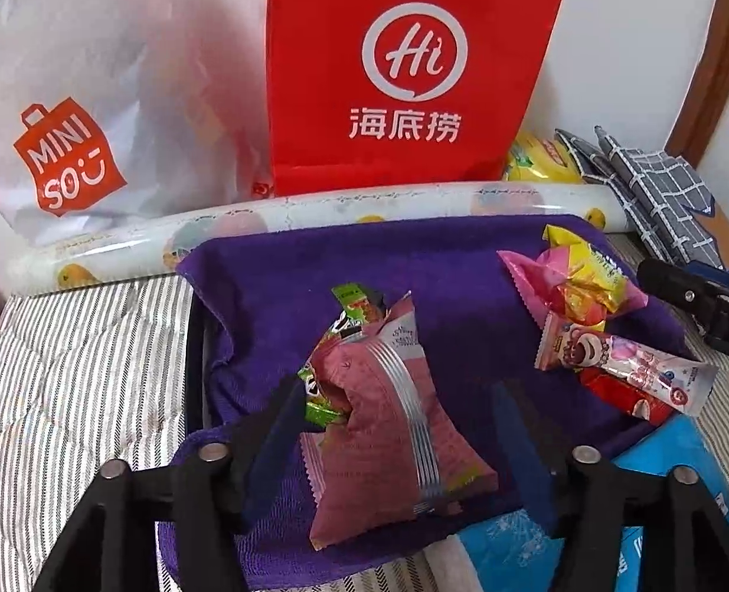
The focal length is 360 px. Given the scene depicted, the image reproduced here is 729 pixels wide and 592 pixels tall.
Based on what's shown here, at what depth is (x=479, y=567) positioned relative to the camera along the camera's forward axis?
0.326 ft

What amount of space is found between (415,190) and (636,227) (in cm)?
26.9

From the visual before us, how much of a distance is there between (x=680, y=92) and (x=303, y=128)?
0.651 metres

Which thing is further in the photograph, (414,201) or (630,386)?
(414,201)

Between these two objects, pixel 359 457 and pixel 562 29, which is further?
pixel 562 29

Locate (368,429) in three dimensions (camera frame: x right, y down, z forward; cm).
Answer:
(0.1, 4.5, 11.7)

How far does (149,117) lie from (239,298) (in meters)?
0.146

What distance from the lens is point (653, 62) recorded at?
0.337 metres

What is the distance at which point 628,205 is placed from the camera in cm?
32.8

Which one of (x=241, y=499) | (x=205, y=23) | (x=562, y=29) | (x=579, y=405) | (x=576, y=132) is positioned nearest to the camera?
(x=241, y=499)

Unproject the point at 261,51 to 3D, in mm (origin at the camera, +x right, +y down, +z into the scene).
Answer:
(-110, -241, 293)

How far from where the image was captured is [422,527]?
127 mm

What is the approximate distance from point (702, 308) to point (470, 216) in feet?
0.647

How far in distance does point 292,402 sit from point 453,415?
128 mm

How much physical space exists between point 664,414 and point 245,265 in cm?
29.4

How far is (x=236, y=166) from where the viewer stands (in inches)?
11.74

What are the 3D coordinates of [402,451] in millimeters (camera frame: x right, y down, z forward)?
(12, 54, 116)

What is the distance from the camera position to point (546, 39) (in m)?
0.220

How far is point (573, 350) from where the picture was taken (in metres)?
0.202

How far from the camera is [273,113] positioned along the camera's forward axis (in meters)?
0.254

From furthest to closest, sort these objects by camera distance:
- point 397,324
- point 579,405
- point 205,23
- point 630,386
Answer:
1. point 205,23
2. point 579,405
3. point 630,386
4. point 397,324

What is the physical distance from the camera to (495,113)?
27.8 cm

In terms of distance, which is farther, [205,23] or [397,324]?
[205,23]
